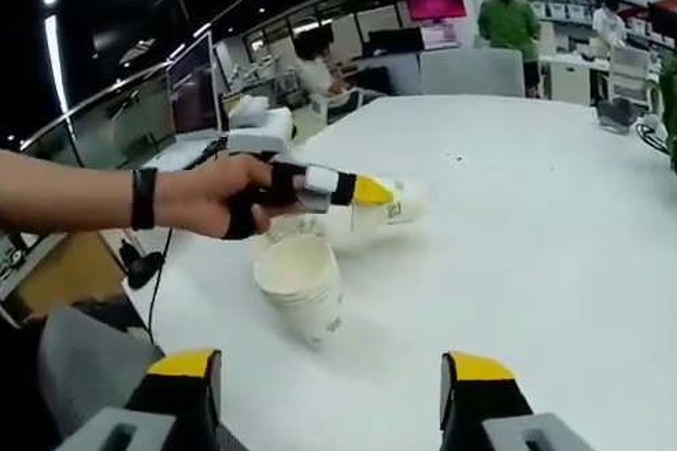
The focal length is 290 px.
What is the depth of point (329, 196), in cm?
29.5
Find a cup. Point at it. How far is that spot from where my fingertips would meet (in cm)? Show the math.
Where the fingertips would meet: at (353, 331), depth: about 12.8 cm
Cup: at (298, 270), depth: about 27.0 cm
Ahead = object depth - fingertip depth = 27.0 - 12.8 = 14.2 cm
Right of the fingertips: about -4.1 cm
Down from the fingertips: about -0.2 cm
Total distance = sqrt(ahead^2 + right^2 + down^2) = sqrt(14.2^2 + (-4.1)^2 + (-0.2)^2) = 14.8 cm
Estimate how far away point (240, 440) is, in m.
0.209
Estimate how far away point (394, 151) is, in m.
0.675
